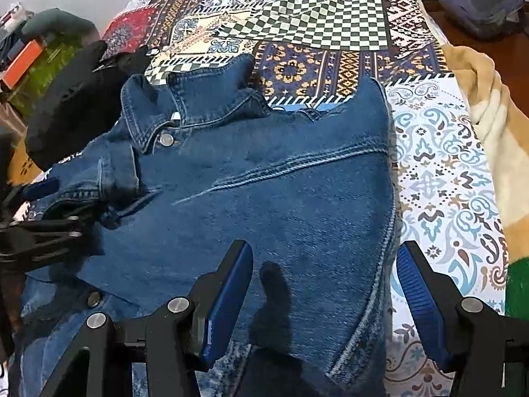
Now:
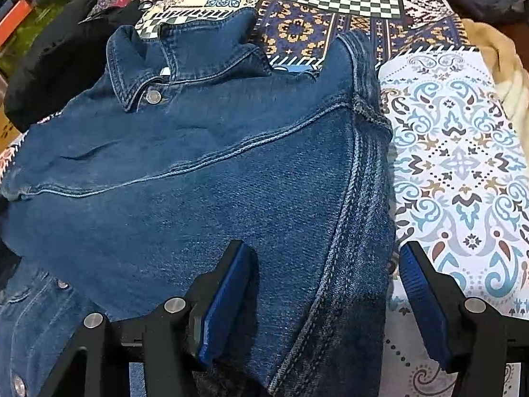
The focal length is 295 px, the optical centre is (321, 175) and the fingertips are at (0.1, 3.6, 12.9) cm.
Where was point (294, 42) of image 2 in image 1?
[289, 83]
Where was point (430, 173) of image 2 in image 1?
[401, 196]
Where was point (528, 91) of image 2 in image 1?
[506, 107]
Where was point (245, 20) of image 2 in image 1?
[243, 67]
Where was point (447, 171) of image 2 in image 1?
[416, 192]
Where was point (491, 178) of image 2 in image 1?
[454, 195]
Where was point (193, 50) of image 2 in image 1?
[199, 96]
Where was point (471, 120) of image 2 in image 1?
[440, 144]
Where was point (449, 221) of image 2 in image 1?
[414, 235]
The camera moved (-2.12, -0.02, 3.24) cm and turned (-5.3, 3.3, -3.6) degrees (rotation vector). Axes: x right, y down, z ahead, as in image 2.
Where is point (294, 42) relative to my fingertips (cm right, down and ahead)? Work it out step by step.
Same point in image 1: (289, 83)
Lens distortion: too large to triangulate
Depth by eye ≈ 31.3 cm
Right of the camera ≈ -3.2 cm
Down from the camera ≈ -15.2 cm
From the fingertips = (right, down, depth) − fingertips = (-3.2, -15.2, 31.3) − (0.1, 3.6, 12.9) = (-3.3, -18.8, 18.4) cm
Would closing now pinch that exact spot? no
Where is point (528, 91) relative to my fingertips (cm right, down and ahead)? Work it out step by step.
Same point in image 1: (506, 107)
Lens distortion: too large to triangulate
Depth by eye ≈ 22.6 cm
Right of the camera ≈ 20.0 cm
Down from the camera ≈ -8.1 cm
From the fingertips = (right, down, depth) − fingertips = (20.0, -8.1, 22.6) − (0.1, 3.6, 12.9) = (19.9, -11.7, 9.7) cm
Would closing now pinch that exact spot? no
